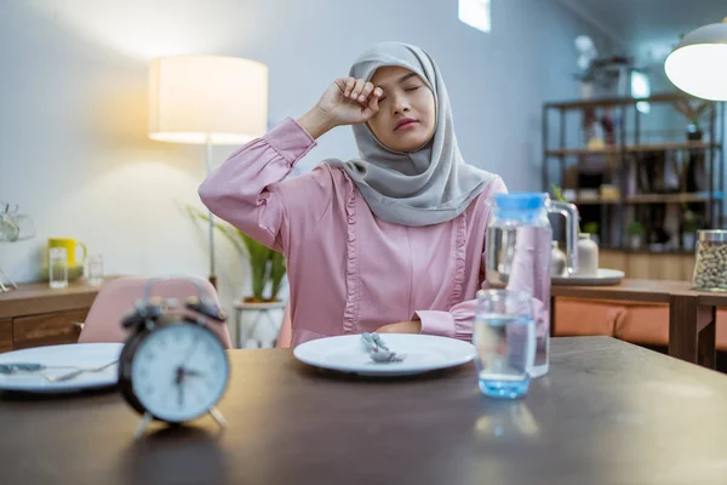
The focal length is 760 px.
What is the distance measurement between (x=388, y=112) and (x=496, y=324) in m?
0.95

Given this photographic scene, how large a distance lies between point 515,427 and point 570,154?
20.2 ft

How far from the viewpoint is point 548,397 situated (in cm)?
85

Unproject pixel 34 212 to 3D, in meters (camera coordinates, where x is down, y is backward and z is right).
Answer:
(-0.10, -2.69, -1.16)

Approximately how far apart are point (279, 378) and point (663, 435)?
45 cm

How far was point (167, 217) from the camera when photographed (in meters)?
3.26

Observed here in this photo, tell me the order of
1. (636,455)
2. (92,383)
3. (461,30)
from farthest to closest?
(461,30), (92,383), (636,455)

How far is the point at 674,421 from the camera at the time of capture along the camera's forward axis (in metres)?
0.76

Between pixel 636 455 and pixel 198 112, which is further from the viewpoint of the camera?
pixel 198 112

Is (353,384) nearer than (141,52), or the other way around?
(353,384)

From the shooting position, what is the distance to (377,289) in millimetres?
1660

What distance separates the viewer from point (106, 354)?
1.04 m

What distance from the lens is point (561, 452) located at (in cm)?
66

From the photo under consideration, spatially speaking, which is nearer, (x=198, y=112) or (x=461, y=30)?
(x=198, y=112)

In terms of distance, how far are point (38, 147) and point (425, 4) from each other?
3033 mm

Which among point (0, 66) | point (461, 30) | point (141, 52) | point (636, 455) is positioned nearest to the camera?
point (636, 455)

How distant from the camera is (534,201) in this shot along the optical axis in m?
0.90

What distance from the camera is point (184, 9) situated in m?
3.30

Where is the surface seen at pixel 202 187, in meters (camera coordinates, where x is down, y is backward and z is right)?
(-0.11, -1.54, -0.32)

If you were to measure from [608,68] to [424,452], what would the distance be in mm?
7536

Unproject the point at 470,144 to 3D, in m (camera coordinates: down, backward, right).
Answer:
(-0.71, -5.51, 0.78)

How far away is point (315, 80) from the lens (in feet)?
13.2

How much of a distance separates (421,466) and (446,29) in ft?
16.1
